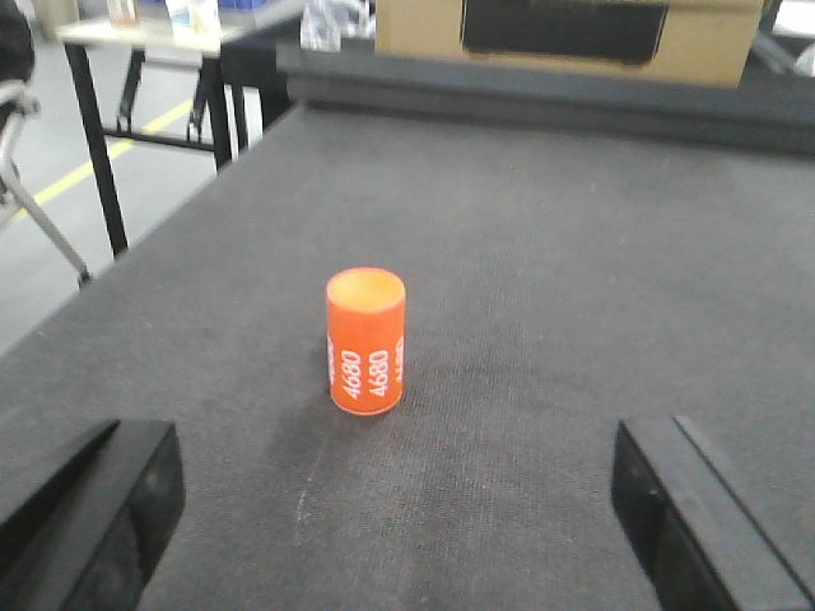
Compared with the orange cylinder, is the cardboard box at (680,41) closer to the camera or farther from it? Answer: farther
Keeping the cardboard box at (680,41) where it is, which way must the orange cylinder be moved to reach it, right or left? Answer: right
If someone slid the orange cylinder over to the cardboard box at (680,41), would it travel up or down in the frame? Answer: up
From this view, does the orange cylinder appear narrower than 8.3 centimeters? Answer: yes
